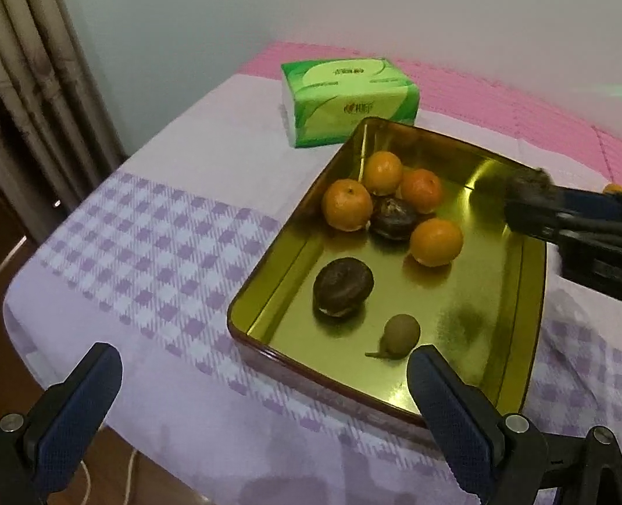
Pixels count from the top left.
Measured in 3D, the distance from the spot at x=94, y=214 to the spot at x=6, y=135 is 75cm.
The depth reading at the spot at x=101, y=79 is 84cm.
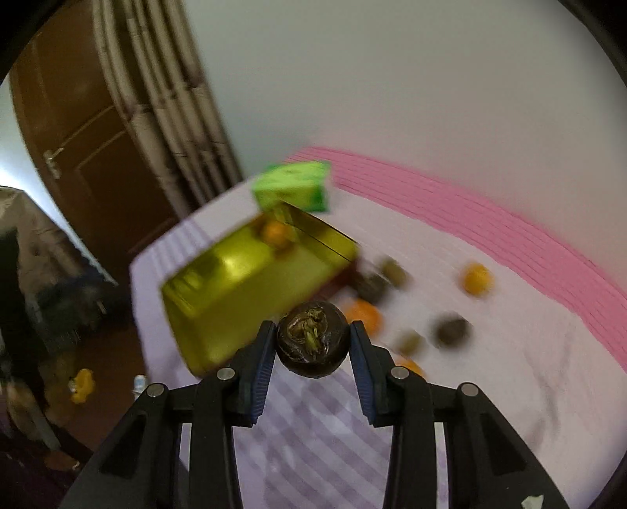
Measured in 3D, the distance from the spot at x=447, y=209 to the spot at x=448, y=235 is 7cm.
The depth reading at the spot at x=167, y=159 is 94cm.
